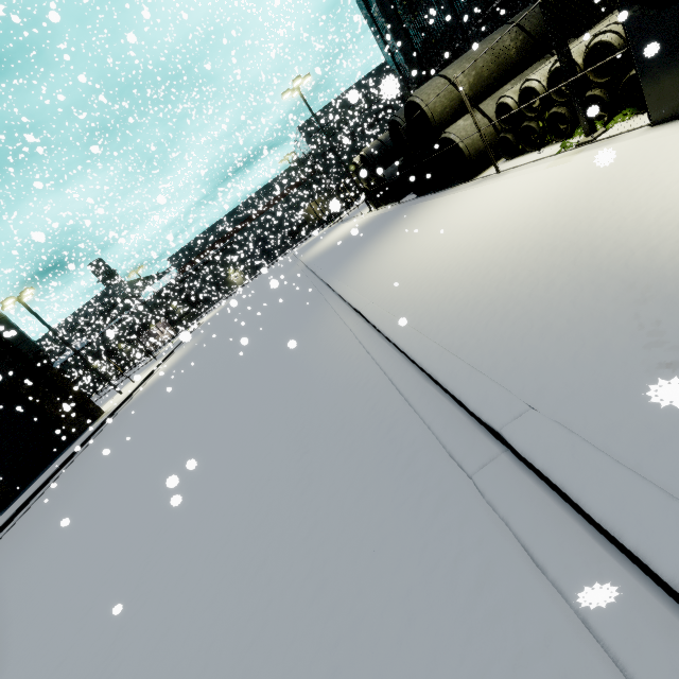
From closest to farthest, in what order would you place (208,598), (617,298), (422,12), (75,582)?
1. (617,298)
2. (208,598)
3. (75,582)
4. (422,12)

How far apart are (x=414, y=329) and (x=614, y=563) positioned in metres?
3.57

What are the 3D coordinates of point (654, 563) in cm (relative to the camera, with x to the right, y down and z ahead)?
(149, 106, 161)

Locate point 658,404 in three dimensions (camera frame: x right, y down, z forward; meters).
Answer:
(2.06, 0.42, 2.19)

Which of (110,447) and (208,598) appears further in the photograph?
(110,447)

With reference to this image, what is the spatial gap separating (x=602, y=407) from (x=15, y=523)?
18.8 meters

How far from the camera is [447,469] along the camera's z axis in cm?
309

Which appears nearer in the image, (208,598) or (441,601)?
(441,601)

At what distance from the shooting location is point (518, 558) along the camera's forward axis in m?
2.21

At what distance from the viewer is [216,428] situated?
7816mm

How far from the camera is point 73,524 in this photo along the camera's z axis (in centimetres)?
848

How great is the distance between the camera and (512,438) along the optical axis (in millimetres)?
2596

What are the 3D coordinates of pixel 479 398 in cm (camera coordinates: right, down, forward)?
(129, 54, 314)

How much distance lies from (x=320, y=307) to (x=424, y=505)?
8.85 meters

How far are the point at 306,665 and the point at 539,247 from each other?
17.6 ft

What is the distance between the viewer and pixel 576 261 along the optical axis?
13.2ft

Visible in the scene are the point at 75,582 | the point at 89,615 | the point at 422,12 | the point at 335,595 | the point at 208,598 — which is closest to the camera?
the point at 335,595

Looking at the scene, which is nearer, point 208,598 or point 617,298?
point 617,298

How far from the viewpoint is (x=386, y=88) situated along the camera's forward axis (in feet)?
9.46

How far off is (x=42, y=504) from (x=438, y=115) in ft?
67.4

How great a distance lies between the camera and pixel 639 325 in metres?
2.76

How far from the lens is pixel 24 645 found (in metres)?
5.14

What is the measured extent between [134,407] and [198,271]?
156 feet
